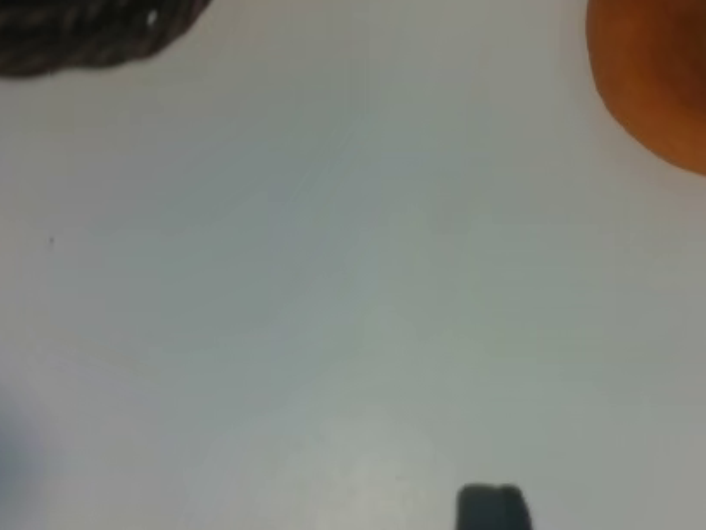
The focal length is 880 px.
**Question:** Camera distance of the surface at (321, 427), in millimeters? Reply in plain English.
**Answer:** Along the camera's viewing axis, the surface at (321, 427) is 284 mm out.

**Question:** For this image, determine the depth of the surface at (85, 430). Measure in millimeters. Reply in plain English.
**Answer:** The estimated depth of the surface at (85, 430) from the camera is 296 mm.

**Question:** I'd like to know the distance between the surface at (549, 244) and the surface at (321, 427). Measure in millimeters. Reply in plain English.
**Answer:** Measured point to point, the surface at (549, 244) and the surface at (321, 427) are 93 mm apart.

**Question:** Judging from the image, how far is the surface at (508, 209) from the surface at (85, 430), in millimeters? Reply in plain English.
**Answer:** The actual distance between the surface at (508, 209) and the surface at (85, 430) is close to 155 mm.

